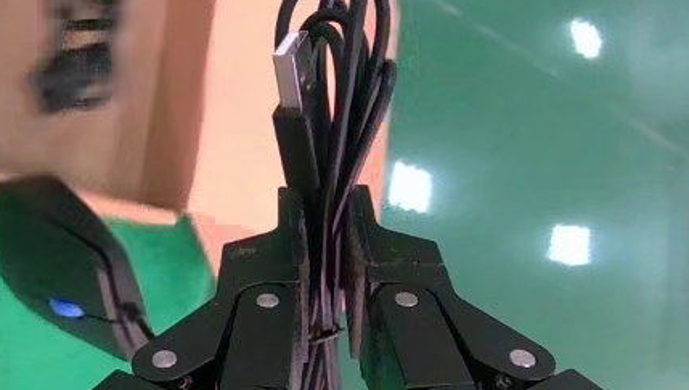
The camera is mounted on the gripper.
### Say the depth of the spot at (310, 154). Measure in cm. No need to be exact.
~15 centimetres

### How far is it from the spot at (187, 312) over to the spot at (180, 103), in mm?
~145 millimetres

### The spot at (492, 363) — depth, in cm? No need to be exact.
~10 centimetres

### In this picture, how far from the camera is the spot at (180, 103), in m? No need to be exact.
~0.46 metres

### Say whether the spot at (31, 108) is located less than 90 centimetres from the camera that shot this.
yes

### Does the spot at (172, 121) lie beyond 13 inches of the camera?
yes

